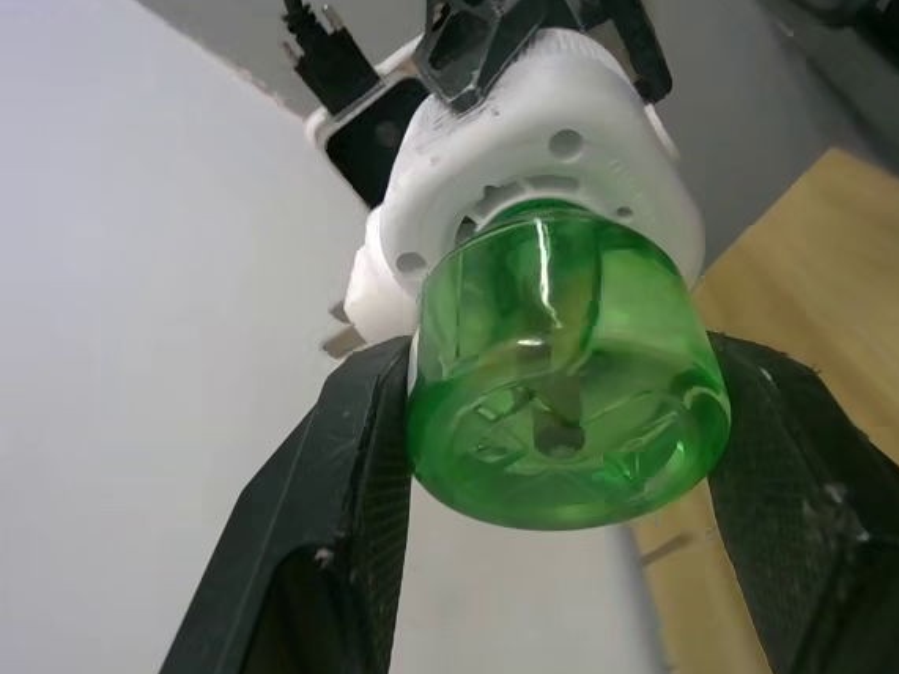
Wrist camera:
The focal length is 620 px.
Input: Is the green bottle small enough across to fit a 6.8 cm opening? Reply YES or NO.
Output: YES
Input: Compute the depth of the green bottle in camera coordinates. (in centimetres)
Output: ~7.5 cm
